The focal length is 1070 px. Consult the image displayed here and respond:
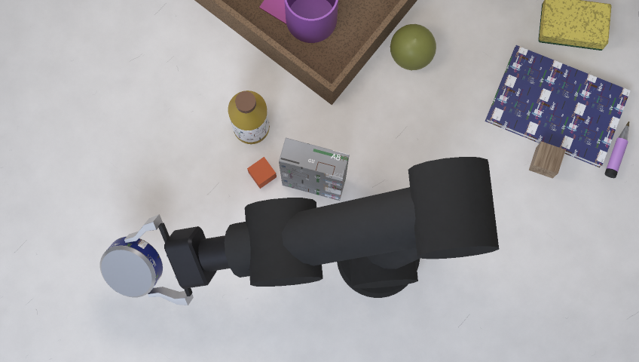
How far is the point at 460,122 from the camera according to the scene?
1.706 metres

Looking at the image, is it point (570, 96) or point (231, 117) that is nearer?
point (231, 117)

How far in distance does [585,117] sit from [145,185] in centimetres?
70.4

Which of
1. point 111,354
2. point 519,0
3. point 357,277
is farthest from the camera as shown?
point 519,0

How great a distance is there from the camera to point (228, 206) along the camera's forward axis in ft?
5.502

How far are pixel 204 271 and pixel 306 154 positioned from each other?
8.60 inches

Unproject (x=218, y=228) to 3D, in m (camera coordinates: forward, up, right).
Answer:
(1.670, -0.074, -0.157)

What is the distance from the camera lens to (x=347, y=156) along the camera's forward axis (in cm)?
151.3

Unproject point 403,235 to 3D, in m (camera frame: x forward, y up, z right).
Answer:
(1.279, -0.065, 0.100)

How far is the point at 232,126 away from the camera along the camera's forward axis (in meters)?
1.647

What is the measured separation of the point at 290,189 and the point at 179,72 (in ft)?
0.863

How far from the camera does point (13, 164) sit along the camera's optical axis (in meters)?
1.689

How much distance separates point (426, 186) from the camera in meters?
1.241

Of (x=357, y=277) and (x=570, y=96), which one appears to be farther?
(x=570, y=96)

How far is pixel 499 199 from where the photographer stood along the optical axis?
1.681 meters

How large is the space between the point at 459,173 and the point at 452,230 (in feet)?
0.218

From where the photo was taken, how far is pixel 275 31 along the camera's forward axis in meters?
1.731
